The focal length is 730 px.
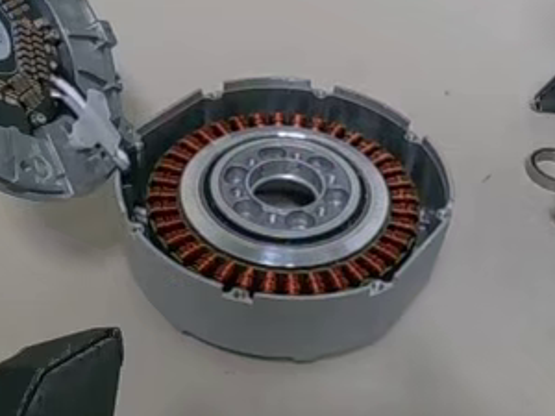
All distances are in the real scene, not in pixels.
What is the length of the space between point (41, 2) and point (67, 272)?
66mm

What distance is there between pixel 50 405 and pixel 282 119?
0.471 feet

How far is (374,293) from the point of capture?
166 millimetres

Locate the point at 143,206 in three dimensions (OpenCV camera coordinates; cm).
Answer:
(-3.4, 0.0, 18.5)

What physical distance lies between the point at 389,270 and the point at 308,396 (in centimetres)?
3.6

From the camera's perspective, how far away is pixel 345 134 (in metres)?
0.207

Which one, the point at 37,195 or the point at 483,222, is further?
the point at 483,222

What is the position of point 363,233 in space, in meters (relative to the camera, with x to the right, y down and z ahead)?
(0.021, 0.006, 0.176)

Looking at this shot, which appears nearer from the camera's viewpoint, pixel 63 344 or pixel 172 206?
pixel 63 344

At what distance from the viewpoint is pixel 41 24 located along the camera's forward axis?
176 millimetres

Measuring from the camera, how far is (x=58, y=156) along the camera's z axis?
0.541 feet

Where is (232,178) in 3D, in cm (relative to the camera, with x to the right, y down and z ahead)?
(-1.1, -0.7, 18.7)

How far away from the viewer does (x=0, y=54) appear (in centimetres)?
16.1

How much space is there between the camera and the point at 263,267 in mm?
167

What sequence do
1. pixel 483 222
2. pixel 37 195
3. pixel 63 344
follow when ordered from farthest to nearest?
pixel 483 222, pixel 37 195, pixel 63 344

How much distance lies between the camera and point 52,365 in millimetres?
79

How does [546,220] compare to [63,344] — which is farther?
[546,220]

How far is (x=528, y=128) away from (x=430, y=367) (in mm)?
108

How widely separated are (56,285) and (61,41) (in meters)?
0.060

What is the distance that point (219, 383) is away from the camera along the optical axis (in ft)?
0.555

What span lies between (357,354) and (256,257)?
0.122 feet

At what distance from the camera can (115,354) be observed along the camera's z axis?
3.90 inches

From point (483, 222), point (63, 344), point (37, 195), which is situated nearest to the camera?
point (63, 344)
